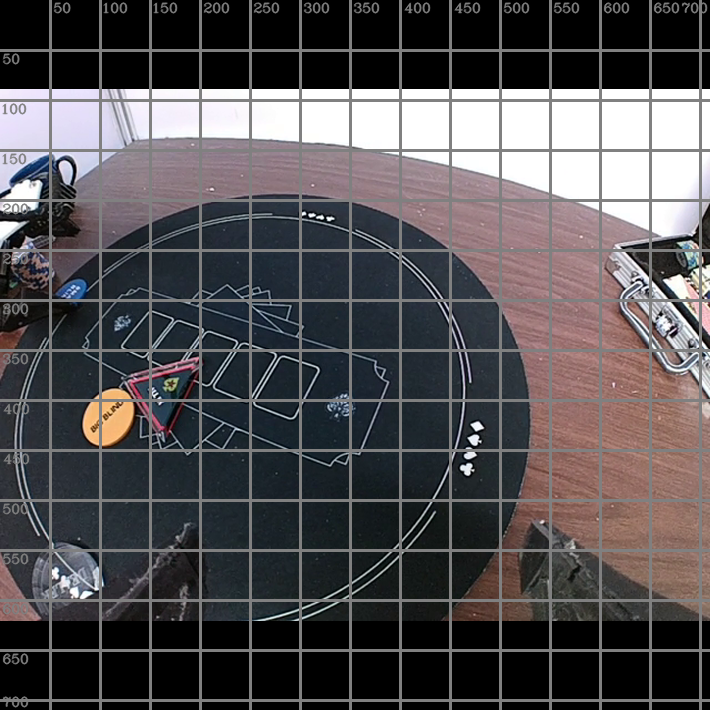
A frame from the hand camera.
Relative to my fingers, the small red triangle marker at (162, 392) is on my left.
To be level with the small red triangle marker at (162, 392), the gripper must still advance 15.8 cm.
